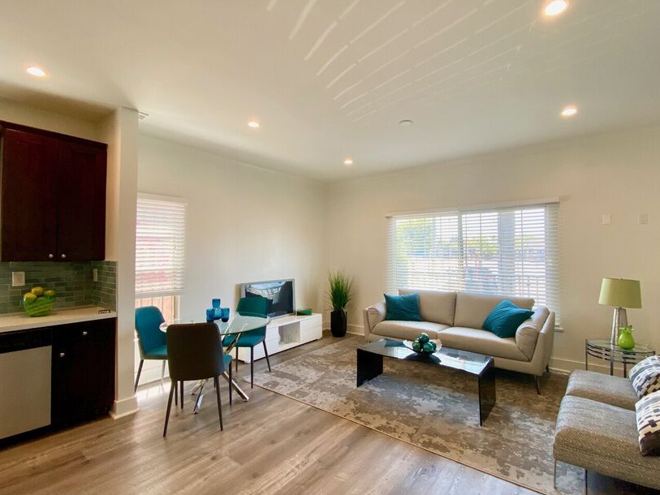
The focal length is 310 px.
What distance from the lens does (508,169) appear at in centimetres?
422

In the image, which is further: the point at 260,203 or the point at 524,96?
the point at 260,203

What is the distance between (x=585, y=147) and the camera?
367cm

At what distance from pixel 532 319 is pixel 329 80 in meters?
3.35

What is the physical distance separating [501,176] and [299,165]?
2956 millimetres

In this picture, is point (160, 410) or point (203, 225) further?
point (203, 225)

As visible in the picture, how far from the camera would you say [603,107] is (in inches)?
114

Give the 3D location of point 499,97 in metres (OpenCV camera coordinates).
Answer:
(1.51, -1.33, 2.70)

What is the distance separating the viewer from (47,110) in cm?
304

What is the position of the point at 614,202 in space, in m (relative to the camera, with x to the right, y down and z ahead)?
(3.33, -0.53, 3.52)

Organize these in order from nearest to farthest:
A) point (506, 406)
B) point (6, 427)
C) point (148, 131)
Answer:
point (6, 427)
point (506, 406)
point (148, 131)

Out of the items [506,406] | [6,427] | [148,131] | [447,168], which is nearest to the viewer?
[6,427]

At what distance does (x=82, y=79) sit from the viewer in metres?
2.50

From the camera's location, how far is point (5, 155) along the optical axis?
8.60 ft

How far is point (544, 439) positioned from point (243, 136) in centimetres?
412

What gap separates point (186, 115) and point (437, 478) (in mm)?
3748

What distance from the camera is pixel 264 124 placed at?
334 cm

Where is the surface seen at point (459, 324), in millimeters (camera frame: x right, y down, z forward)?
(1810, 1064, 4276)

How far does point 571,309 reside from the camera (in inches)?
148

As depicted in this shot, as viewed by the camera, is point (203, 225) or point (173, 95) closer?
point (173, 95)

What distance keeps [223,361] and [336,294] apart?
2.94 meters

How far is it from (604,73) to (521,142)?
63.4 inches

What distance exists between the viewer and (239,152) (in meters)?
4.32
